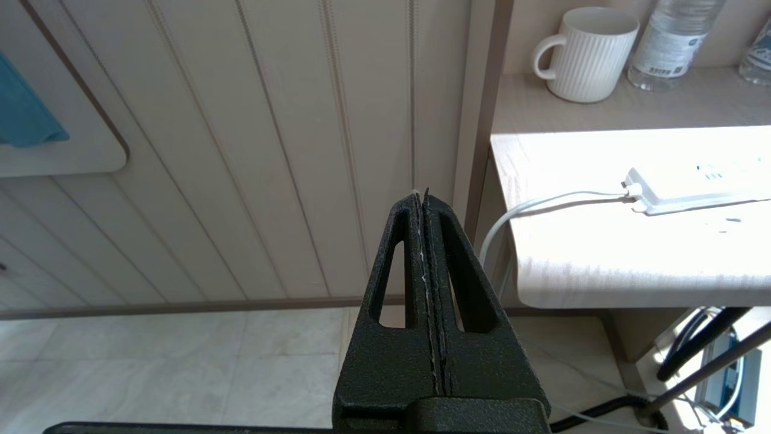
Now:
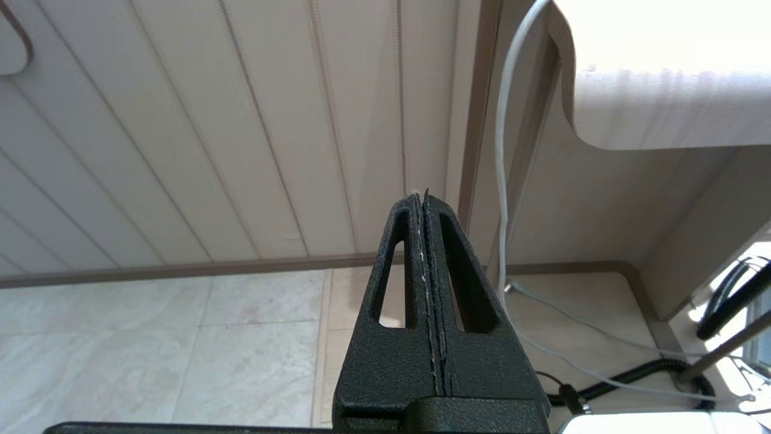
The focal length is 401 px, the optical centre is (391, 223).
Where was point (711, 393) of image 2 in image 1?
[665, 427]
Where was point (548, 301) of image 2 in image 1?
[534, 341]
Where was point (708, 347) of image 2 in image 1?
[667, 385]
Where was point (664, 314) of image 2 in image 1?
[632, 356]
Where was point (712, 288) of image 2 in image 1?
[675, 333]
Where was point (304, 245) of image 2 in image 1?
[326, 288]
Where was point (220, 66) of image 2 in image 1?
[270, 165]
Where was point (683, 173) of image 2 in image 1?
hidden
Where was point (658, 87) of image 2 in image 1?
[563, 286]
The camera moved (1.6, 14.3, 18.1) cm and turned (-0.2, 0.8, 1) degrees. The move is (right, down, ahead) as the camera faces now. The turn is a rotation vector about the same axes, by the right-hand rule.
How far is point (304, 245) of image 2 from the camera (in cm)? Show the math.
Same point in image 1: (326, 288)
Lens distortion: small
With the camera's turn undone = (326, 288) rotated by (0.2, -0.8, -1) degrees = (321, 288)
Shift in y = 288 - 245 = 43 px
Pixels from centre = 288 - 223 = 65 px
Depth = (focal length · move down - pixels from centre · move ahead) / shift = (401 · 14.3 - 65 · 18.1) / 43 = (5734.3 - 1176.5) / 43 = 4557.8 / 43 = 106.0 cm
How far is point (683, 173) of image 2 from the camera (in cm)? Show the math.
Same point in image 1: hidden, so can't triangulate
Depth by eye ≈ 81.0 cm
